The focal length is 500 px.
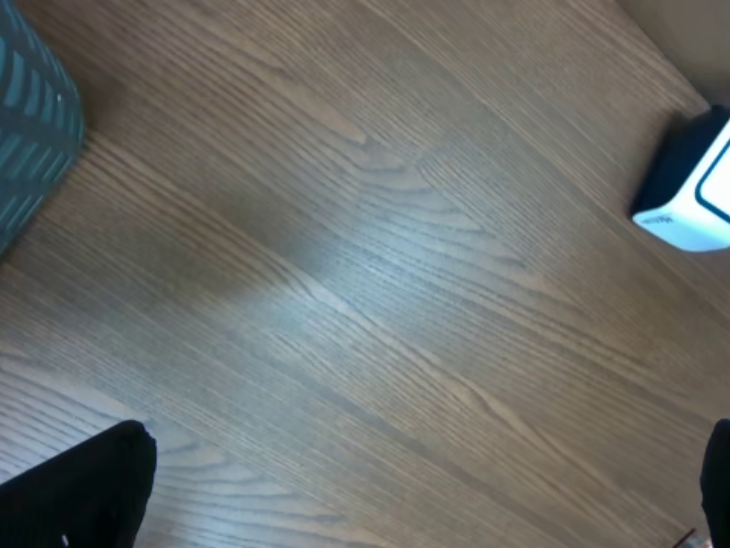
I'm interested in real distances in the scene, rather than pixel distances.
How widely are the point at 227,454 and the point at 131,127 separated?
267 mm

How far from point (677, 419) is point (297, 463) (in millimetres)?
407

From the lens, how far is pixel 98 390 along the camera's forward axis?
0.398 metres

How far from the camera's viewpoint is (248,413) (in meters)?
0.420

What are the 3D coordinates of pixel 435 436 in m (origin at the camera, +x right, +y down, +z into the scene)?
(0.066, 0.150, 0.454)

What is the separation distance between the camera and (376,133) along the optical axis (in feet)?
1.369

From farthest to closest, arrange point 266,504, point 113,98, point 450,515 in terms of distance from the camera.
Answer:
point 450,515, point 266,504, point 113,98

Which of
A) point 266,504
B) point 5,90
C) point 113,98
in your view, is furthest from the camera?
point 266,504

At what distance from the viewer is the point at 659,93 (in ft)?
1.528

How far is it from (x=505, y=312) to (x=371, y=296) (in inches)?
5.11

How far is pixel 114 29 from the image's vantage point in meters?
0.375

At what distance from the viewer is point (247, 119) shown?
39.8 cm

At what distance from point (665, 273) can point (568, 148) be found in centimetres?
17.3

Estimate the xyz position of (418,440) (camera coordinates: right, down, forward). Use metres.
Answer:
(0.051, 0.153, 0.451)

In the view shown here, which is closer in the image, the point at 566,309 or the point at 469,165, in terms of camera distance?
the point at 469,165

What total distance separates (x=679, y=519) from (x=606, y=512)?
0.103 metres

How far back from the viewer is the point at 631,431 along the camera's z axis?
497 millimetres

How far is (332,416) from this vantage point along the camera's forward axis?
17.08 inches

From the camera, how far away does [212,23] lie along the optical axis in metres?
0.387

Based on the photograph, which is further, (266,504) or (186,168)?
(266,504)

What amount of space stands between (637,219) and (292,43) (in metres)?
0.357

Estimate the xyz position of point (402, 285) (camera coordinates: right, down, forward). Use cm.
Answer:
(3.4, 1.0, 43.4)

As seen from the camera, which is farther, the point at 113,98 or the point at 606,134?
the point at 606,134
